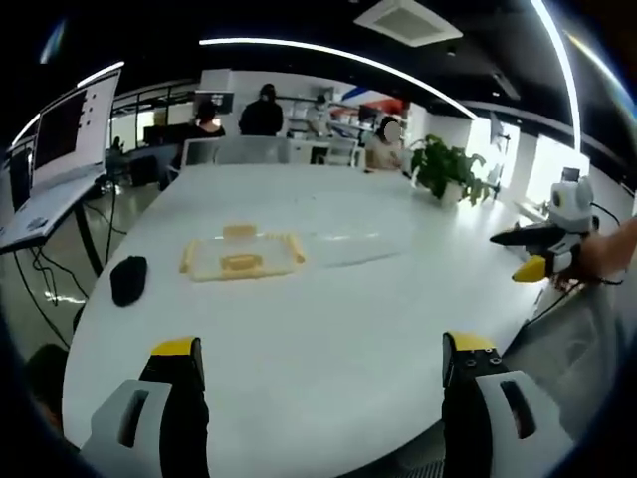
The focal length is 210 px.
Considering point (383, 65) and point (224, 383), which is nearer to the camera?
point (224, 383)

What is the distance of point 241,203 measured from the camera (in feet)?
1.740

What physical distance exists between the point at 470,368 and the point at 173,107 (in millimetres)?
6033

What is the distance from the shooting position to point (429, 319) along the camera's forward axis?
25.7 cm

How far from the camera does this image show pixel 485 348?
73 mm

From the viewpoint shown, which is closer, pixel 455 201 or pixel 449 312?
pixel 449 312

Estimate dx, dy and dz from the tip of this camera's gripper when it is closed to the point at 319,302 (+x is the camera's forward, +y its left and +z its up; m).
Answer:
(0.146, 0.002, -0.031)

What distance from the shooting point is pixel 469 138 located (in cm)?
409.3

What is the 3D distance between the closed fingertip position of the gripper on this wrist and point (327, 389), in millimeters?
101

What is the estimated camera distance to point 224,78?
3367 mm

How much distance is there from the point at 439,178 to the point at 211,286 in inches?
32.77

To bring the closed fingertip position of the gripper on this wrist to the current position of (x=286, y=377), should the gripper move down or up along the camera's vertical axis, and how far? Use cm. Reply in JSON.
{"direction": "down", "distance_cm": 8.3}

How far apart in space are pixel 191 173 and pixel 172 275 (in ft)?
2.460

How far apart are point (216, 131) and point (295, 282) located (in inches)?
81.76

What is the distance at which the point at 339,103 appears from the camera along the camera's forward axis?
4.085 meters

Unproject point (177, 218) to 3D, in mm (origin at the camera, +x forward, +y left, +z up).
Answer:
(417, 349, 52)

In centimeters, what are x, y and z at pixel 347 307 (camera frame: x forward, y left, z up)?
(26.8, -3.2, -8.8)

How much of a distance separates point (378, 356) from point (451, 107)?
637.9 cm

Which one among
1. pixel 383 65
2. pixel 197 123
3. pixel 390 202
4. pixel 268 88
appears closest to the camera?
pixel 390 202

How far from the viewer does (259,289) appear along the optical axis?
0.904 ft

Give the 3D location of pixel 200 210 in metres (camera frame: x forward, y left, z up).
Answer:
(0.466, 0.310, 0.075)

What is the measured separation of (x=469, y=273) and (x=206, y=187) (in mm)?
799

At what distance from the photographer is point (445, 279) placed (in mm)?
344

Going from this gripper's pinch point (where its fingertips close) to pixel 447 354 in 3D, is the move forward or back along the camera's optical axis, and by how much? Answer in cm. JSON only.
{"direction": "back", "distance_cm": 4.0}

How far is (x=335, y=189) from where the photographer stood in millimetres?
746

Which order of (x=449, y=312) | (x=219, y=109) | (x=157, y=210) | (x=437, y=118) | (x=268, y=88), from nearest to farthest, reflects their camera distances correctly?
(x=449, y=312), (x=157, y=210), (x=268, y=88), (x=219, y=109), (x=437, y=118)

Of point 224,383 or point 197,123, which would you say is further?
point 197,123
